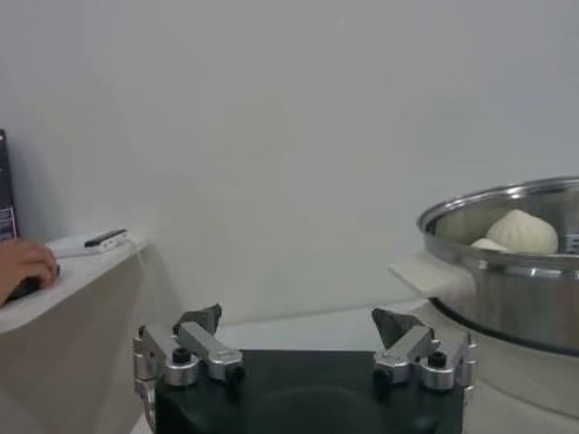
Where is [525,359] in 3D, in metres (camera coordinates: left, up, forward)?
(-0.187, -0.113, 0.308)

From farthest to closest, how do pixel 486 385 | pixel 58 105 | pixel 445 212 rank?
pixel 58 105, pixel 445 212, pixel 486 385

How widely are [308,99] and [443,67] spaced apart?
0.750 feet

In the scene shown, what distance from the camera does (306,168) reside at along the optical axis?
69.3cm

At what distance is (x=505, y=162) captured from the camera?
0.66 metres

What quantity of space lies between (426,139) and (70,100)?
648 millimetres

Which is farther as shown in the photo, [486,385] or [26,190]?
[26,190]

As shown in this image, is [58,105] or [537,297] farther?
[58,105]

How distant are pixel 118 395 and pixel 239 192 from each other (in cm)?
53.1

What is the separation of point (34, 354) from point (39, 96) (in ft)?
1.79

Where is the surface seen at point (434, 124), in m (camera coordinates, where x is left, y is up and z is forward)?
(-0.246, 0.157, 0.660)

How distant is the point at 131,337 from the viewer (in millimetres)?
795

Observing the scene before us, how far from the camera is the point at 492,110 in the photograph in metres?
0.65

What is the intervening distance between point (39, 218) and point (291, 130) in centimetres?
53.0

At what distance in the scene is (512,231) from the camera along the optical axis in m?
0.45

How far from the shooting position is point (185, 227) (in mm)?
734

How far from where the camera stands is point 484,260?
0.31 m

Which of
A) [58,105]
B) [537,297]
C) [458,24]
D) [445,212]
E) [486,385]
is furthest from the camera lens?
[58,105]

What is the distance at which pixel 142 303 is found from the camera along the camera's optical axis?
0.78 m

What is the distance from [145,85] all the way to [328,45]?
330 mm

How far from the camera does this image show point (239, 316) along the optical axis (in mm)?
759

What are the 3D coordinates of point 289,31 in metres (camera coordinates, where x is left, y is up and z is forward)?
(0.000, 0.312, 0.652)

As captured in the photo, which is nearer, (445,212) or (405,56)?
(445,212)
